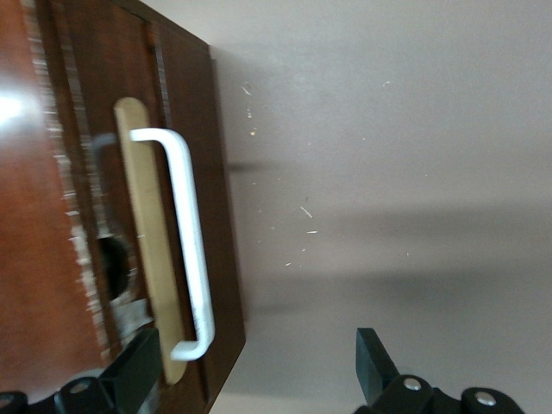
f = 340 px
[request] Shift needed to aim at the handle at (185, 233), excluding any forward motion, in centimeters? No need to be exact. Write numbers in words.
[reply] Five centimetres to the left; four centimetres up
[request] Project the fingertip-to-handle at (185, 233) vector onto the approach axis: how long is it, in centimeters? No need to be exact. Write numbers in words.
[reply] Six centimetres
